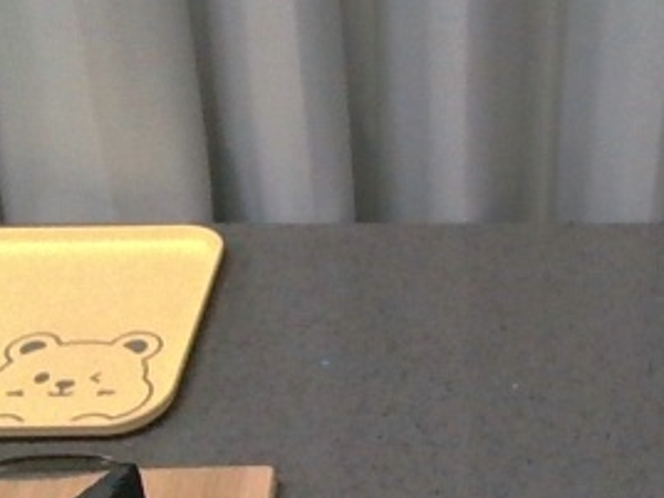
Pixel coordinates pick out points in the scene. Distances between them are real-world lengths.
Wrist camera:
The distance separating the spot at pixel <633, 355> and the spot at pixel <83, 375> is roughly 0.331 m.
Relative to the camera, the spot at pixel <169, 417> sits at a depth of 0.574 m.
Seen from the camera, the spot at pixel <102, 107> lies at a depth of 0.728 m.
Measured from the camera, the spot at pixel <340, 115> is 0.746 m away.
From the viewpoint of this photo, the spot at pixel <78, 377> is 0.604 m away.
The z-distance from the camera to the spot at pixel <633, 355> is 0.587 m.
